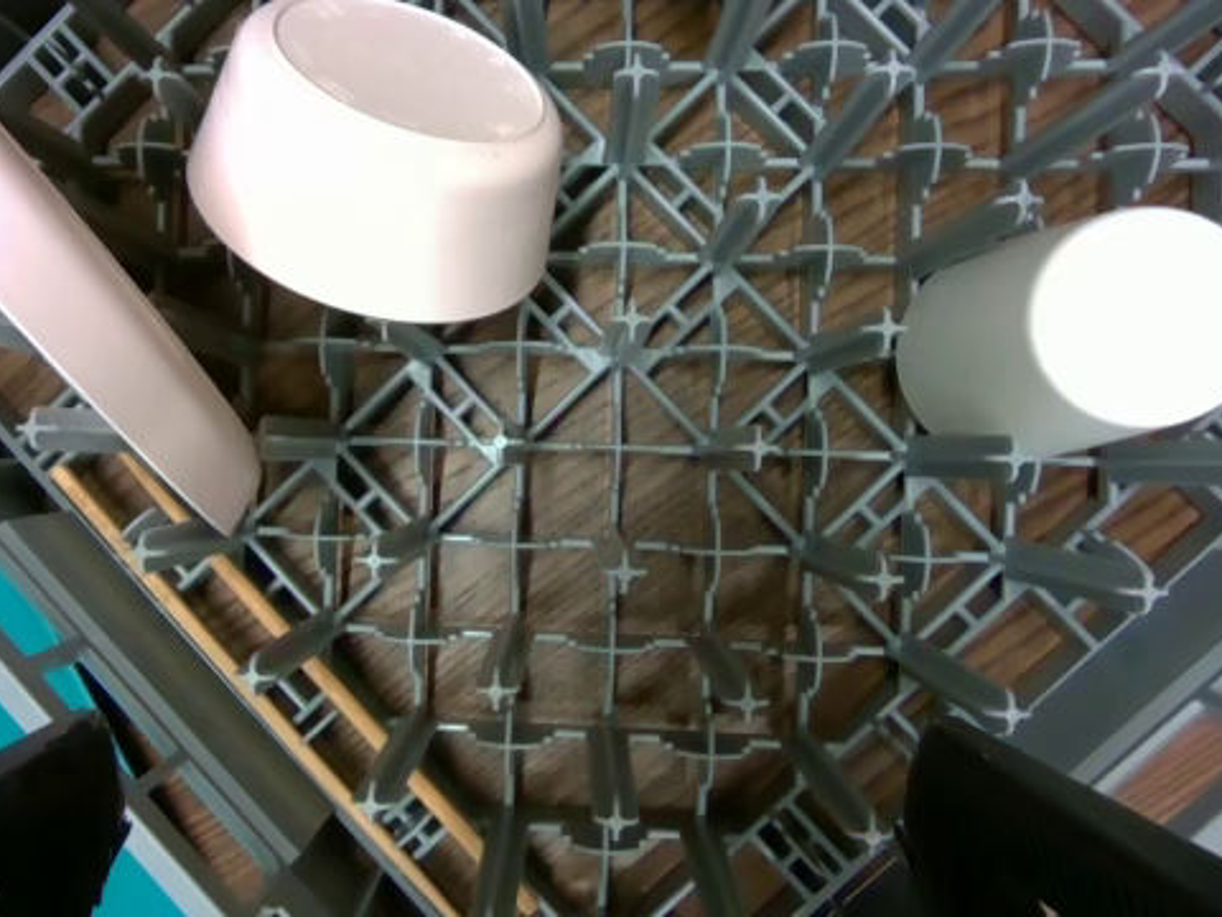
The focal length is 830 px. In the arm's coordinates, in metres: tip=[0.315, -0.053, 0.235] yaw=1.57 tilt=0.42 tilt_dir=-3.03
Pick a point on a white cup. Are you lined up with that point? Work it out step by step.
White cup: pixel (1090, 322)
Spot straight below the gripper: (542, 537)
Gap right in the picture ≈ 0.144 m
Gap up in the picture ≈ 0.069 m
Picture right, in the arm's axes = (cos(yaw), sin(yaw)) = (cos(1.57), sin(1.57)) = (0.001, 1.000)
Picture up, in the arm's axes = (-sin(yaw), cos(yaw)) = (-1.000, 0.001)
Move = gap right * picture right + gap up * picture up = 0.144 * (0.001, 1.000) + 0.069 * (-1.000, 0.001) = (-0.069, 0.144) m
Target = tip + move = (0.315, -0.053) + (-0.069, 0.144) = (0.246, 0.091) m
Distance to move = sqrt((-0.069)^2 + 0.144^2) = 0.160 m
Lined up (within 0.02 m)? 0.160 >= 0.02, so no
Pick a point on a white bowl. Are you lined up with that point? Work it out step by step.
White bowl: pixel (380, 154)
Spot straight below the gripper: (542, 537)
Gap right in the picture ≈ -0.041 m
Gap up in the picture ≈ 0.112 m
Picture right, in the arm's axes = (cos(yaw), sin(yaw)) = (cos(1.57), sin(1.57)) = (0.001, 1.000)
Picture up, in the arm's axes = (-sin(yaw), cos(yaw)) = (-1.000, 0.001)
Move = gap right * picture right + gap up * picture up = -0.041 * (0.001, 1.000) + 0.112 * (-1.000, 0.001) = (-0.112, -0.041) m
Target = tip + move = (0.315, -0.053) + (-0.112, -0.041) = (0.203, -0.094) m
Distance to move = sqrt((-0.112)^2 + (-0.041)^2) = 0.119 m
Lined up (within 0.02 m)? 0.119 >= 0.02, so no
